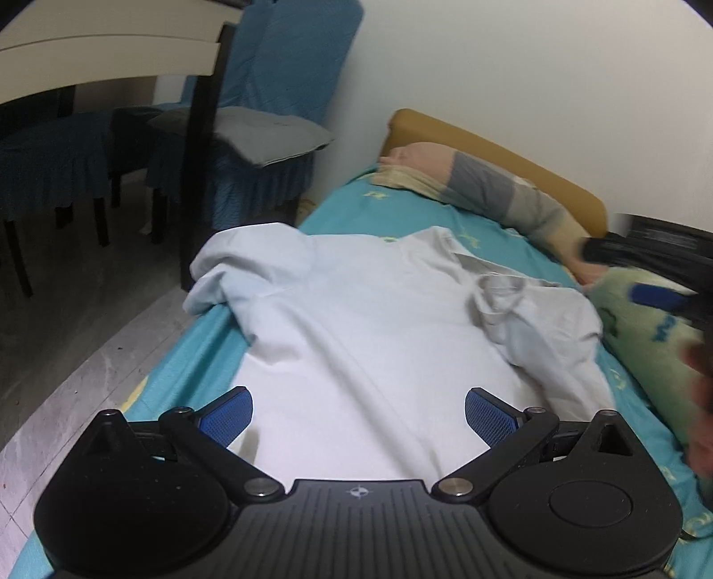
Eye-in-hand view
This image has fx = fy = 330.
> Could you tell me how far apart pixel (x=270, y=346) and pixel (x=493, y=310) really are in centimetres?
Approx. 22.6 cm
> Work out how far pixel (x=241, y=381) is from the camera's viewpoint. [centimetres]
Approx. 19.7 cm
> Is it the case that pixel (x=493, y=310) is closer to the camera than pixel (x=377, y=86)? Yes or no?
Yes
